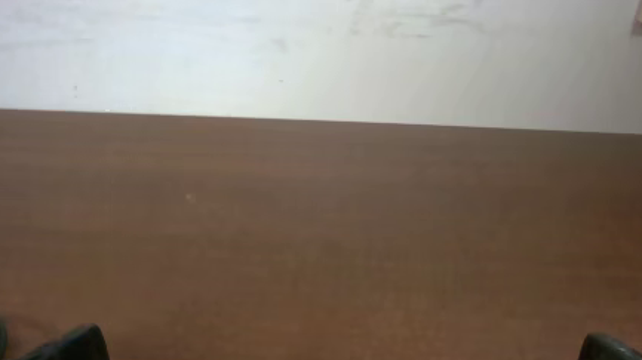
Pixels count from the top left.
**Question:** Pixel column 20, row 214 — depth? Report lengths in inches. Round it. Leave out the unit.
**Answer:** 17

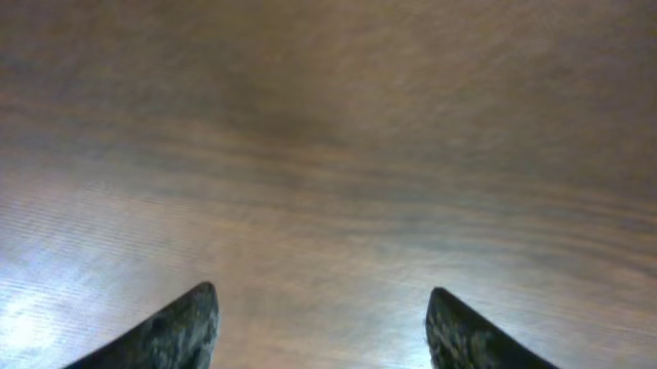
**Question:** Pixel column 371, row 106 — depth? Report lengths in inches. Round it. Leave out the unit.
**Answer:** 6

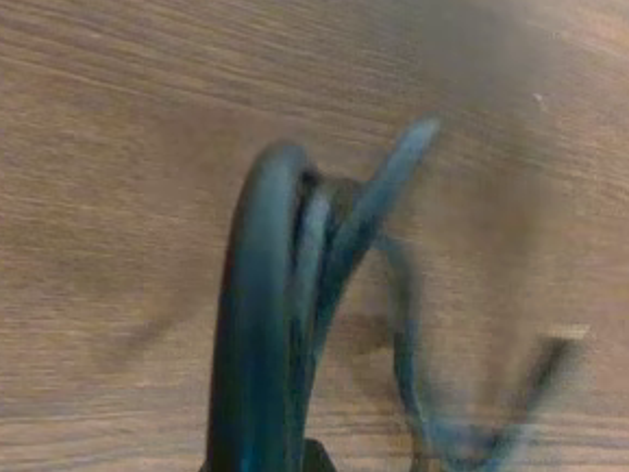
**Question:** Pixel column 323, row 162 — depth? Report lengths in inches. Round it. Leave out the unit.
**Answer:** 14

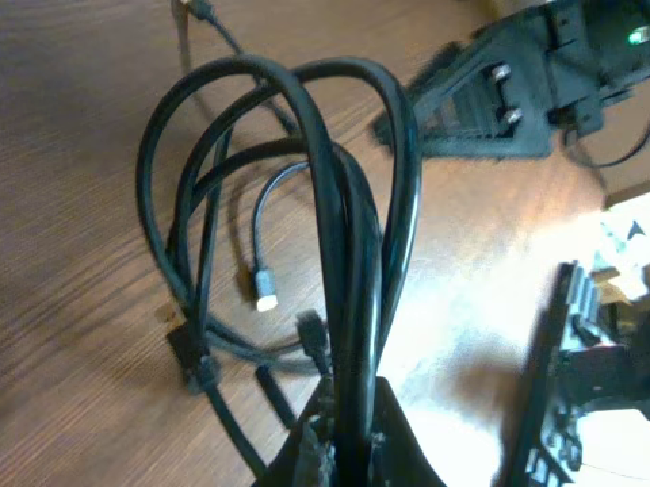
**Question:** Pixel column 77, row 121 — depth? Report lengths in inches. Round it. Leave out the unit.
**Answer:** 11

